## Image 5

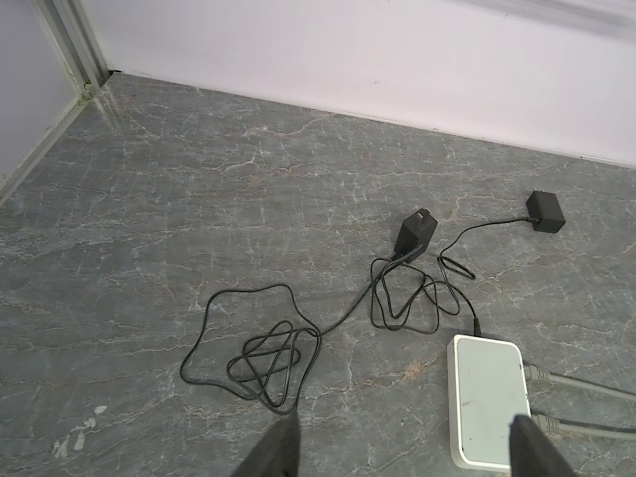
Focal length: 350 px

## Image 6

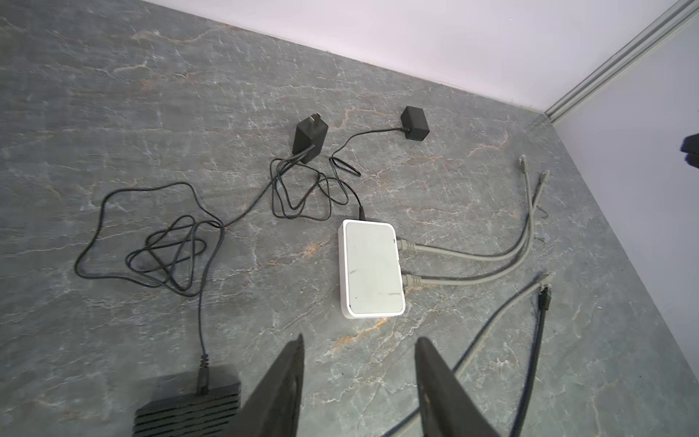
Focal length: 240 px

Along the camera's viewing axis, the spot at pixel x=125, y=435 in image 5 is 0.306m out.
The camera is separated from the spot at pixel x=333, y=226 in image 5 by 0.425m.
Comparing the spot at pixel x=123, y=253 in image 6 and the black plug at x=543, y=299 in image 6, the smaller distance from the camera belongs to the spot at pixel x=123, y=253 in image 6.
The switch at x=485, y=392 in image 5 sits 0.295m from the camera.
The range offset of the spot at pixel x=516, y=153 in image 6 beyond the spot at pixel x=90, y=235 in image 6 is 0.318m.
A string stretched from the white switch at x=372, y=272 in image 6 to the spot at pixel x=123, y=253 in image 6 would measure 0.243m.
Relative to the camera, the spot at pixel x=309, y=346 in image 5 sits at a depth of 0.343m.
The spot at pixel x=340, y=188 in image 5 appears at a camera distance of 0.460m.
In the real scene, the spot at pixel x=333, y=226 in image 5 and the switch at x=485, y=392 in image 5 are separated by 0.235m, point to point.
